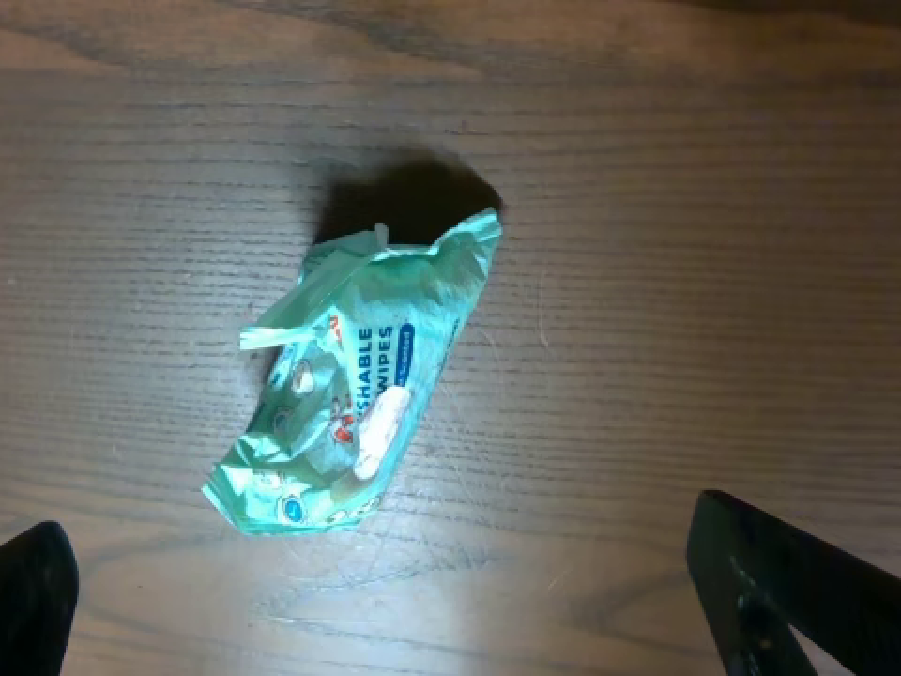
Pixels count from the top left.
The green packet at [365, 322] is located 2.8 inches from the end effector's fingertips.
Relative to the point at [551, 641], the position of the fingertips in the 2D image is higher.
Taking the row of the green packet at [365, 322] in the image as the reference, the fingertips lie below it.
